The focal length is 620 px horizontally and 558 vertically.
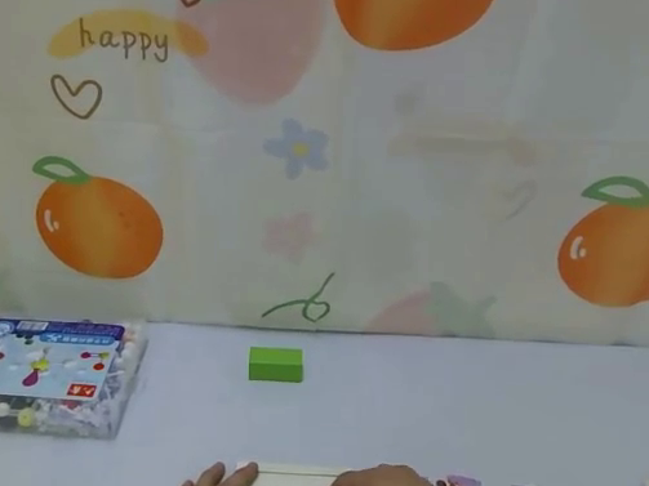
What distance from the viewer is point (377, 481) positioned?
19.95 inches

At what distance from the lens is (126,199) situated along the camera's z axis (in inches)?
26.83

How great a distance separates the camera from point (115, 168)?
2.159 ft

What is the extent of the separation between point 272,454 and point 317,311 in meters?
0.20

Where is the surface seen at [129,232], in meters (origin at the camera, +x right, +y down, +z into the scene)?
(-0.227, -0.014, 0.703)

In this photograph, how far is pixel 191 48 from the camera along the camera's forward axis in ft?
1.90

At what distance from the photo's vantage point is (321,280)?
75.4cm

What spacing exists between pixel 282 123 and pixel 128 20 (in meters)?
0.19

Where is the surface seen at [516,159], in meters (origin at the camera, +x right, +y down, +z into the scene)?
(0.198, -0.100, 0.688)

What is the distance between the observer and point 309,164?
2.173ft

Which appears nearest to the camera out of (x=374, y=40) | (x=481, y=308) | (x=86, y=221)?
(x=374, y=40)

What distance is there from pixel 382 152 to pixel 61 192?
365mm

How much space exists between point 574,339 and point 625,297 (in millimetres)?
86

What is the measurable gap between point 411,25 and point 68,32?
1.076 ft

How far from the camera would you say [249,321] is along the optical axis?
780 mm

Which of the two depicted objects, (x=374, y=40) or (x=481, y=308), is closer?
(x=374, y=40)

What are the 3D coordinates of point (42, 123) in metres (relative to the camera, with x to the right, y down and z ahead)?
(-0.302, -0.142, 0.627)

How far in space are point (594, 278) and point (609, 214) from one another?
95 mm

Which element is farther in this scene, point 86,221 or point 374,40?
point 86,221

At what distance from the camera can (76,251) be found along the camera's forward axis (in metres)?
0.73

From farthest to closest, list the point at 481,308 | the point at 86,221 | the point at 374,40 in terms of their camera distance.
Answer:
the point at 481,308 → the point at 86,221 → the point at 374,40

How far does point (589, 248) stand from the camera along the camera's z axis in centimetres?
75.9
